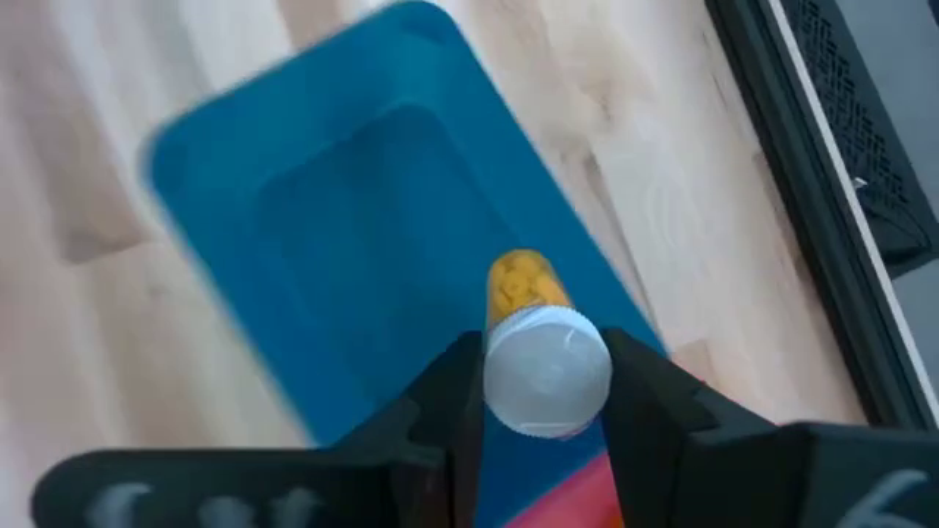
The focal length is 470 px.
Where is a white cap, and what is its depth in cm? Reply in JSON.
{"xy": [549, 365], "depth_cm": 9.0}
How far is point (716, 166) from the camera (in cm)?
27.6
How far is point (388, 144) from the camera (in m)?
0.245
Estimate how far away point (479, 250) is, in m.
0.247
